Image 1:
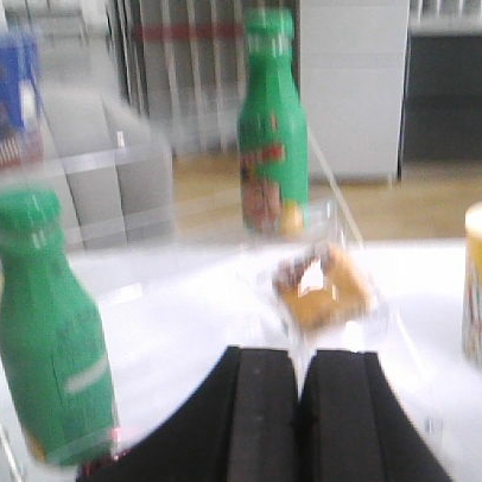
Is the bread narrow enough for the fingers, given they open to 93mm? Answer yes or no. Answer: Yes
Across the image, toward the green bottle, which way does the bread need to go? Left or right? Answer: Left
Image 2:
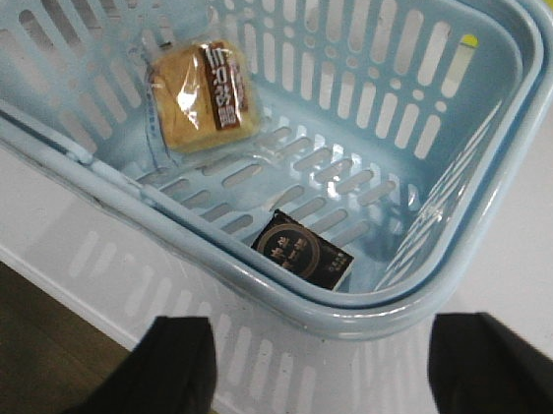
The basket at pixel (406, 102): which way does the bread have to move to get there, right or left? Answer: Right
